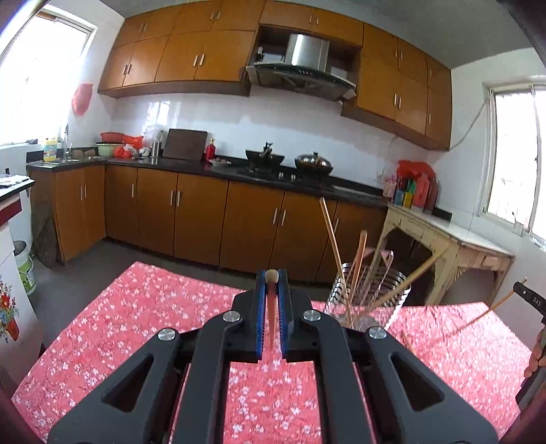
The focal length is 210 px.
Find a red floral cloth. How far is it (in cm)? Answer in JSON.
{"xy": [272, 397], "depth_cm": 20.3}
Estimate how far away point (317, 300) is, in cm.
139.5
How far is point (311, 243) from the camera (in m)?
1.45
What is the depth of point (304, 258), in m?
1.48
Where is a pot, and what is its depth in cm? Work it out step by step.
Location: (313, 162)
Edge pixels: (296, 158), (332, 166)
Span in pixels = √((332 - 296)² + (166 - 158)²) = 37 px
True span ≈ 27.7 cm
Depth = focal length × true span / span in pixels = 210 × 27.7 / 37 = 157.2 cm
